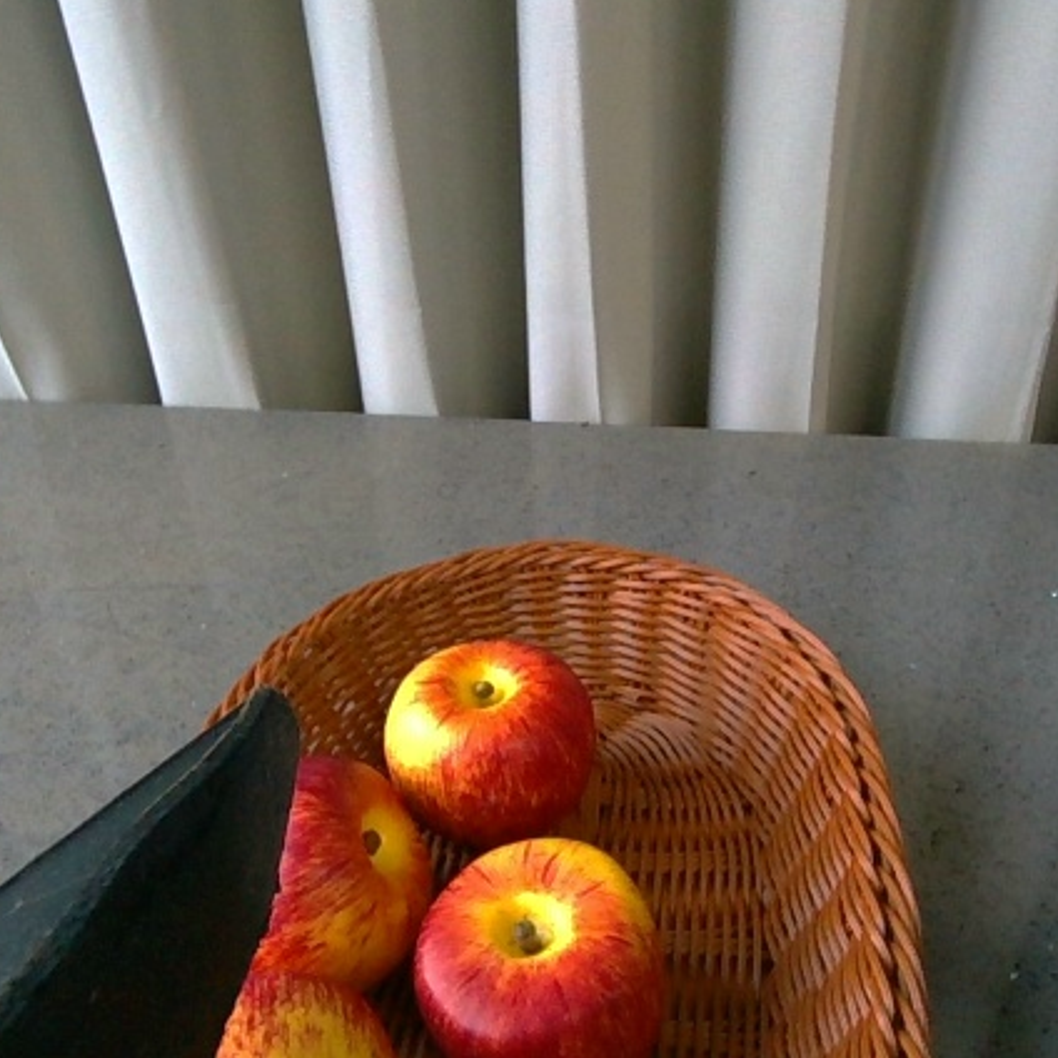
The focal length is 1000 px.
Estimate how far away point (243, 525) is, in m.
0.59
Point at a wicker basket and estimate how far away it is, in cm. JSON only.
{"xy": [737, 794], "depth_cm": 38.7}
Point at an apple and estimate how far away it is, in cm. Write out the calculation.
Pixel: (537, 956)
Opposite edges: (412, 969), (664, 969)
Span in pixels = 664 - 412 = 252 px
True span ~ 6.8 cm
Distance from the camera = focal length * true span / span in pixels = 1000 * 6.8 / 252 = 27.0 cm
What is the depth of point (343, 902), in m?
0.28
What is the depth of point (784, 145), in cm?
57.4
